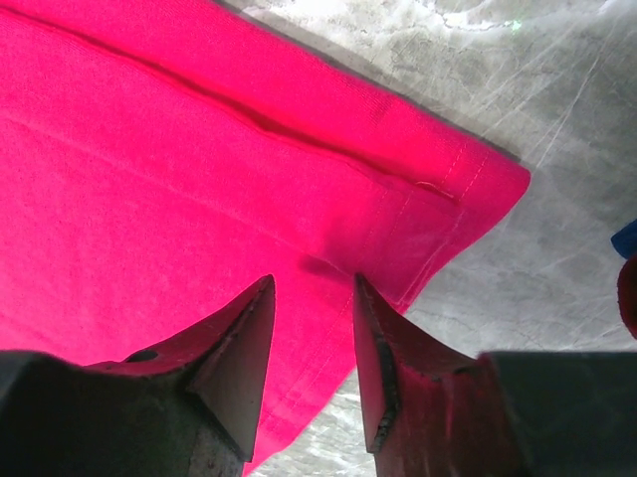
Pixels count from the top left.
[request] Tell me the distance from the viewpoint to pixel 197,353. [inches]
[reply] 3.0 in
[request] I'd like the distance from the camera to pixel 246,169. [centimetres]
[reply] 13.9 cm
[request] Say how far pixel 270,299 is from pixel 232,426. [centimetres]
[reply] 5.5 cm
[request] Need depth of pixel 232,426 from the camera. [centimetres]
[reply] 8.7 cm
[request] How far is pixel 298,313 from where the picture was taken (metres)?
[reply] 0.179 m
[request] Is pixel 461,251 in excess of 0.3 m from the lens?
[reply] no
